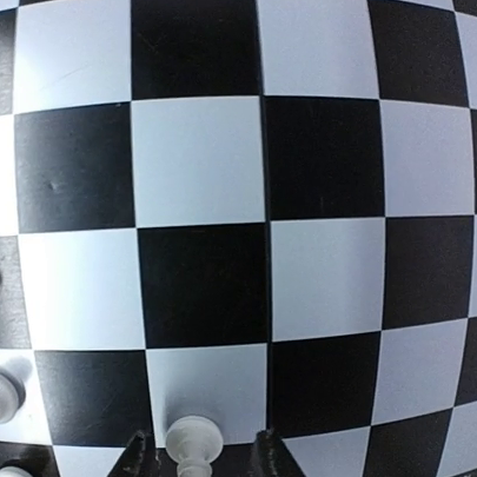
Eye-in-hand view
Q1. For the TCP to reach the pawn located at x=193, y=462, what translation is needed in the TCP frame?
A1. left: 0.3 cm, then down: 0.1 cm, then back: 0.3 cm

